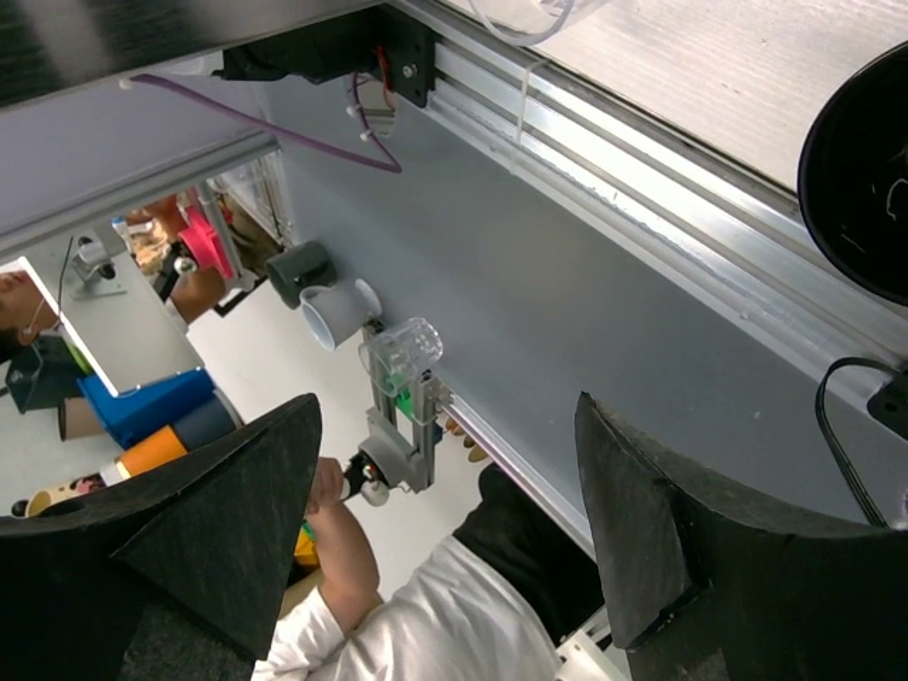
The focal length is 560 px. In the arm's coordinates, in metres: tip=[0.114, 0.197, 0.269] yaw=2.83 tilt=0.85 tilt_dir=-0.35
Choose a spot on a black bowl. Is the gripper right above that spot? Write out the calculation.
Black bowl: at (853, 173)
Going straight down, the gripper lands at: (807, 145)
Offset right in the picture ≈ 0.018 m
Offset up in the picture ≈ -0.012 m
Picture right, in the arm's axes = (cos(yaw), sin(yaw)) = (cos(2.83), sin(2.83)) = (-0.952, 0.307)
Picture up, in the arm's axes = (-sin(yaw), cos(yaw)) = (-0.307, -0.952)
Move = offset right · picture right + offset up · picture up = 0.018 · (-0.952, 0.307) + (-0.012) · (-0.307, -0.952) = (-0.013, 0.017) m
New position = tip + move = (0.114, 0.197) + (-0.013, 0.017) = (0.101, 0.214) m
Length of the move = √((-0.013)² + 0.017²) = 0.021 m
Lined up (within 0.02 m)? 0.021 ≥ 0.02, so no
